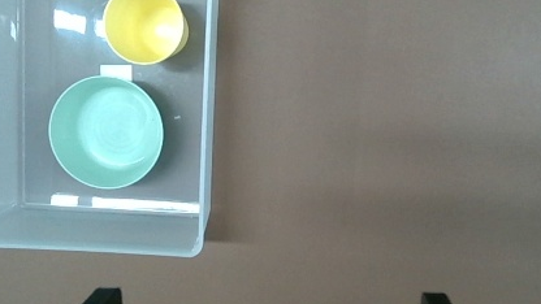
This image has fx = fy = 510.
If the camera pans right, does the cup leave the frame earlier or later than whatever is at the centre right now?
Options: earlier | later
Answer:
earlier
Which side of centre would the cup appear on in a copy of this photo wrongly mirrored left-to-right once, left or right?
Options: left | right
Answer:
right
